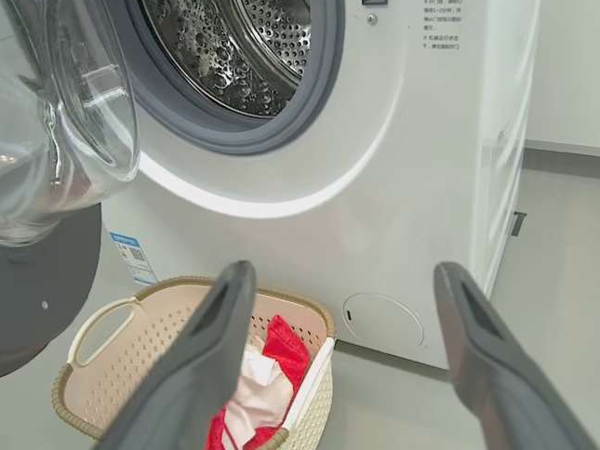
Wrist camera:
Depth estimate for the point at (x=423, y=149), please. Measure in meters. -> The point at (x=423, y=149) sits about 0.396 m away.
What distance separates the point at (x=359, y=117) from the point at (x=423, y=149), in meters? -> Just about 0.069 m.
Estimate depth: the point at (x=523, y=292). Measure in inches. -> The depth is 26.6 in.
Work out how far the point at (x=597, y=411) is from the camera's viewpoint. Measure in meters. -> It's 0.502 m away.
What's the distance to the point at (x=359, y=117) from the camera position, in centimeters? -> Roughly 42.5 cm from the viewpoint.
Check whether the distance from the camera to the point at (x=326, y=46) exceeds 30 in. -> No.
